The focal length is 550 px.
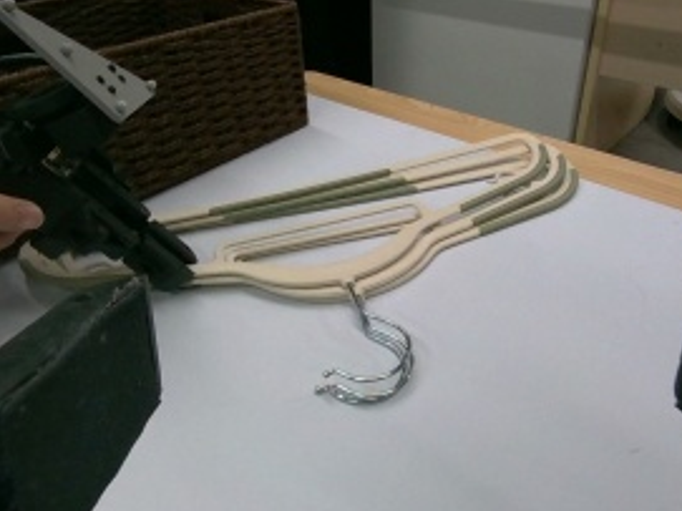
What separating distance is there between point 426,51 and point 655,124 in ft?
2.807

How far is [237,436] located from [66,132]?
0.613 feet

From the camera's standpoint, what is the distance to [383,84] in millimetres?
1871

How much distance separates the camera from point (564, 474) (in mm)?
243

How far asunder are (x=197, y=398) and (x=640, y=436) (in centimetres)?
22.5

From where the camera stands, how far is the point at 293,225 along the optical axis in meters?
0.427

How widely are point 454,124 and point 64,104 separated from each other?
0.408 metres

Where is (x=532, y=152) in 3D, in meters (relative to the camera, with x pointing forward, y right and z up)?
(0.463, 0.165, 0.089)

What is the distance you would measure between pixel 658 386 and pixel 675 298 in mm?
77

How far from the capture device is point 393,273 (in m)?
0.362

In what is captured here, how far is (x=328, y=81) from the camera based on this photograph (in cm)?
71.5

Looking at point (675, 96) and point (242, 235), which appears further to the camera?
point (675, 96)

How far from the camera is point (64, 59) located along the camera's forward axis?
0.281m

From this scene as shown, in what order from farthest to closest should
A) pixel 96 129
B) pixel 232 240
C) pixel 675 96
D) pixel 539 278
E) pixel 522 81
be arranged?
pixel 675 96 > pixel 522 81 > pixel 232 240 > pixel 539 278 > pixel 96 129

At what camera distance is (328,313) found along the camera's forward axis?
1.125 feet

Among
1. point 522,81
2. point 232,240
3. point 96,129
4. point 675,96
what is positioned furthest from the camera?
point 675,96

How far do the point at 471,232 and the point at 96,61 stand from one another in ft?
0.852

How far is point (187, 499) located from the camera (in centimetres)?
25.2

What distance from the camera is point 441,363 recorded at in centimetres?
30.3

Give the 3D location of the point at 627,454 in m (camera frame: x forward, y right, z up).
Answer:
(0.248, 0.134, -0.093)

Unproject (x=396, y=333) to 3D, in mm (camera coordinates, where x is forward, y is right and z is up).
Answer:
(323, 33, -46)

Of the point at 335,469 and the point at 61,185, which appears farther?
the point at 61,185

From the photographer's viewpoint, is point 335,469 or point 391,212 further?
point 391,212
